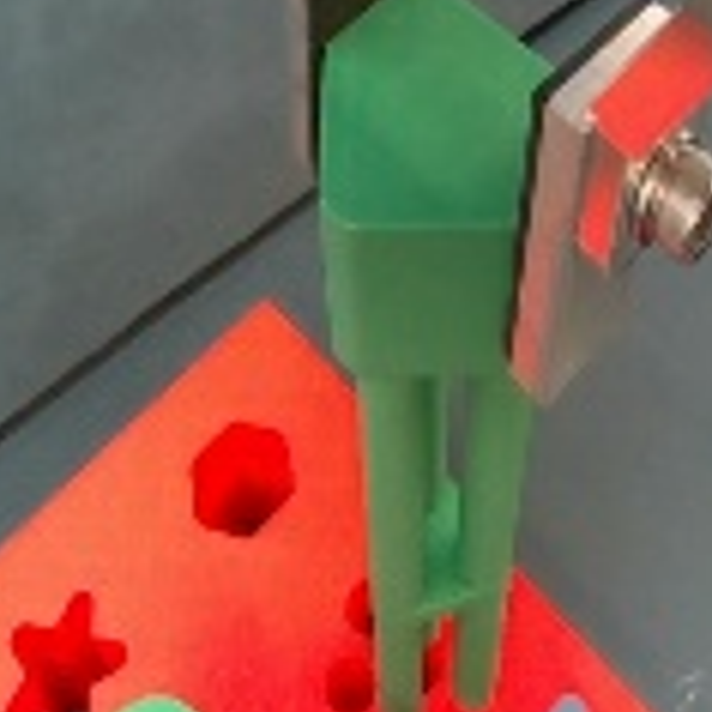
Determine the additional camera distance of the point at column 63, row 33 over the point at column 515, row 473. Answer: It's 8.2 in farther away.
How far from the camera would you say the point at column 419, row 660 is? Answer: It's 8.8 in away.
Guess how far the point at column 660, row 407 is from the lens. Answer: Close to 14.6 in.
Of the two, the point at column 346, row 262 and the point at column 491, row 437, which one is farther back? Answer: The point at column 491, row 437, by depth.
